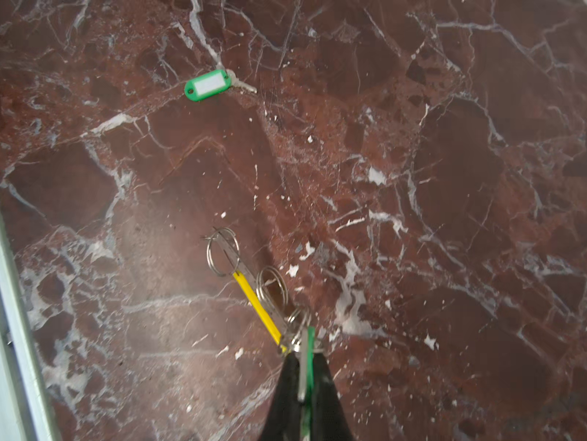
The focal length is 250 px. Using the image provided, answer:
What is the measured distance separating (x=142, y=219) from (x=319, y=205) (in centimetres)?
16.8

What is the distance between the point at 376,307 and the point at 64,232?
0.962 feet

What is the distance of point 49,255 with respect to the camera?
0.744 ft

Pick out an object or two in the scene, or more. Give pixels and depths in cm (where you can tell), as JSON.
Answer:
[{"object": "keyring", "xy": [259, 305]}, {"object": "marble table", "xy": [454, 191], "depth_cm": 25.7}]

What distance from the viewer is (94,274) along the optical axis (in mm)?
225

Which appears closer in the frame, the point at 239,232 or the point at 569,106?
the point at 239,232

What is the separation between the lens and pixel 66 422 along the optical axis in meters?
0.203

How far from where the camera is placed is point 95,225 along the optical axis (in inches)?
9.19

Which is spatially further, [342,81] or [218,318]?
[342,81]

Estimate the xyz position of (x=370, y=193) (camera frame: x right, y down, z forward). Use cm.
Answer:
(7.9, -2.5, 25.2)

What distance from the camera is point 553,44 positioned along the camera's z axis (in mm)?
300

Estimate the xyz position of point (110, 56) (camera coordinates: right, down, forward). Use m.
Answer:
(-0.191, -0.161, 0.267)

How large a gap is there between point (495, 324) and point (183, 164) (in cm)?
33.7

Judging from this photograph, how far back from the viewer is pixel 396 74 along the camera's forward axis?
11.03 inches

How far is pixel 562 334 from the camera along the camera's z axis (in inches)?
9.21

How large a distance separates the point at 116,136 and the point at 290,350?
9.95 inches

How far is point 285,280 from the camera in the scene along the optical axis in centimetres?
23.2
